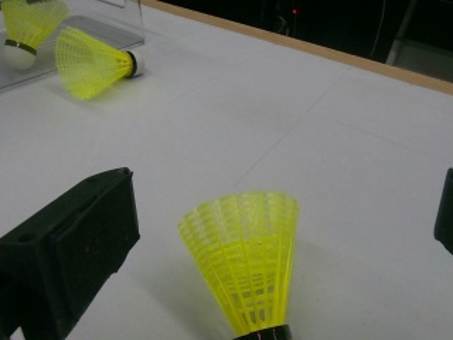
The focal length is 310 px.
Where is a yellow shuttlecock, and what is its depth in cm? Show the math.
Position in the image: (92, 64)
Endpoints: (83, 98), (104, 44)
Size in the image = √((104 − 83)² + (98 − 44)²) = 58 px
True size ≈ 5.6 cm
Distance = focal length × true size ÷ size in the image = 310 × 5.6 ÷ 58 = 29.9 cm
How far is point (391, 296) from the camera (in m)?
0.173
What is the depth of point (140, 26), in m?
0.401
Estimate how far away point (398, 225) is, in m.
0.212
